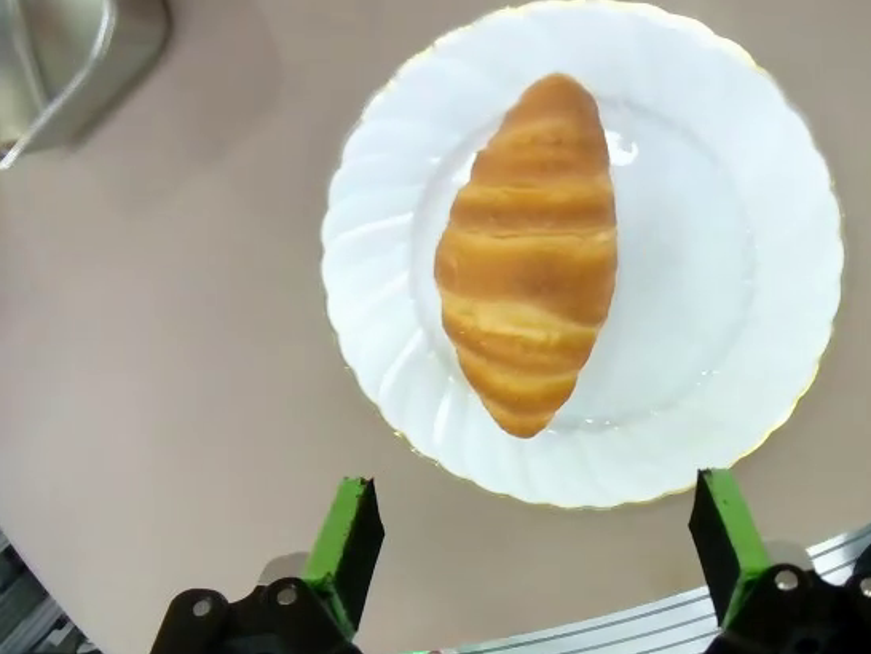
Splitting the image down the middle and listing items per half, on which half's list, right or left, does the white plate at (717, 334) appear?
Right.

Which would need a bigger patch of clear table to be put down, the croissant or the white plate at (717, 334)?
The white plate.

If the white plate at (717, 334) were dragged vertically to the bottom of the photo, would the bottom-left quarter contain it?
No.

